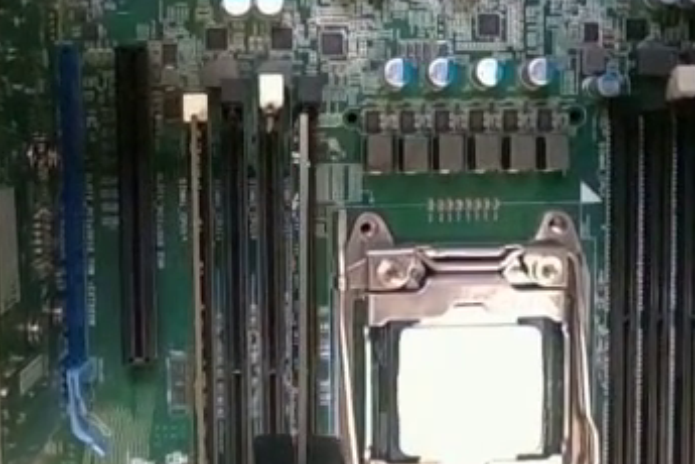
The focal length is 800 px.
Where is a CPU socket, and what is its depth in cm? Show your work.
Position in the image: (470, 428)
Endpoints: (343, 372), (589, 372)
Span in pixels = 589 − 343 = 246 px
Physical span ≈ 7.3 cm
Depth = focal length × physical span / span in pixels = 800 × 7.3 / 246 = 23.7 cm
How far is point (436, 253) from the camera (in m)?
0.232
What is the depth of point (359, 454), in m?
0.233
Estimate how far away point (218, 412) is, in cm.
23.2
